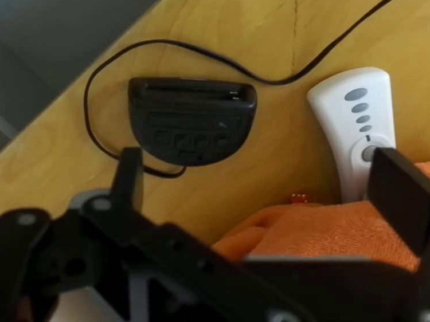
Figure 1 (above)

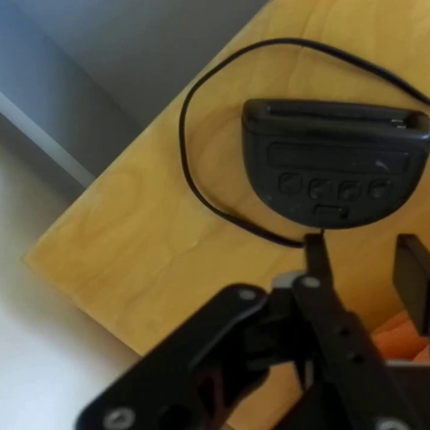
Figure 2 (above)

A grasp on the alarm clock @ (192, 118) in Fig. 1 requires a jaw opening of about 9.2cm.
